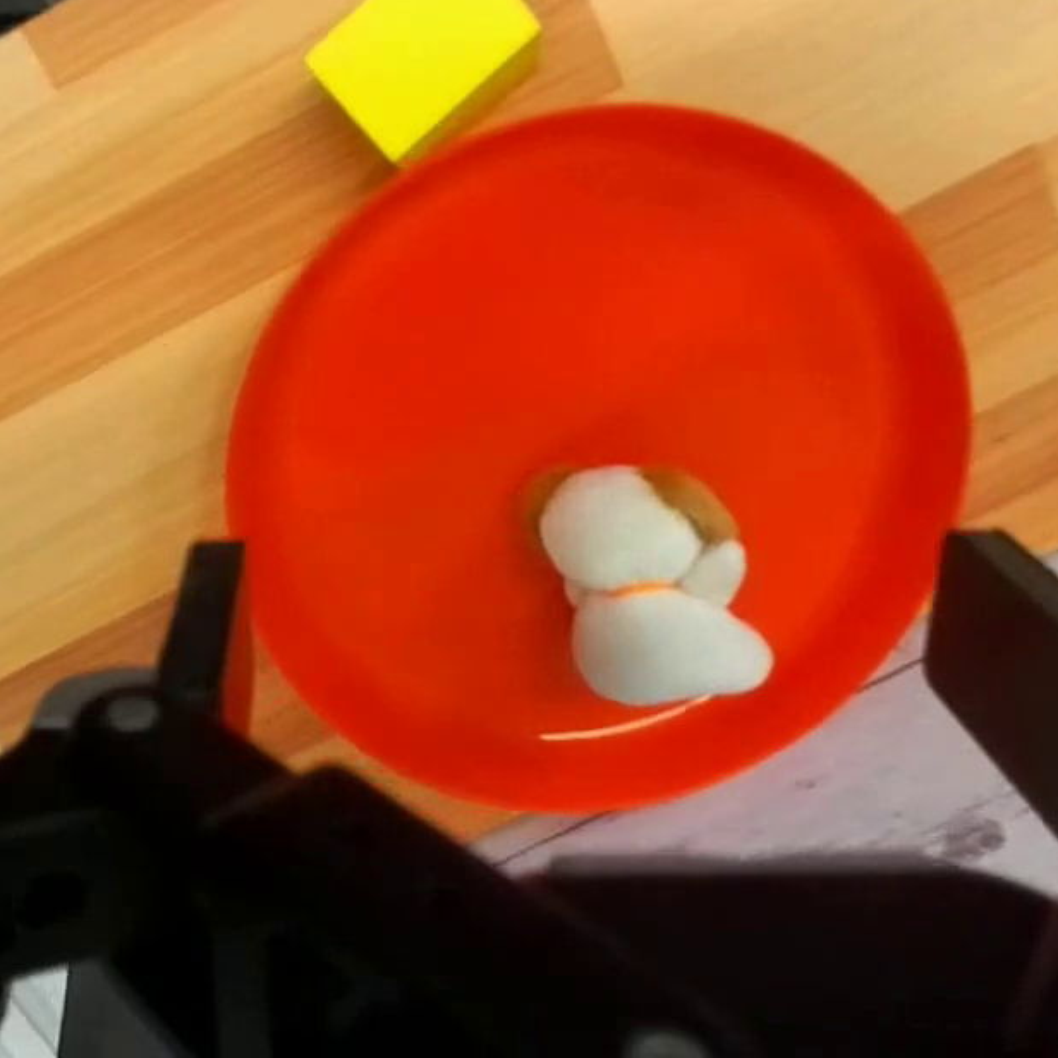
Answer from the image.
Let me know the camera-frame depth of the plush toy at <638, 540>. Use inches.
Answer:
Around 11.5 in.
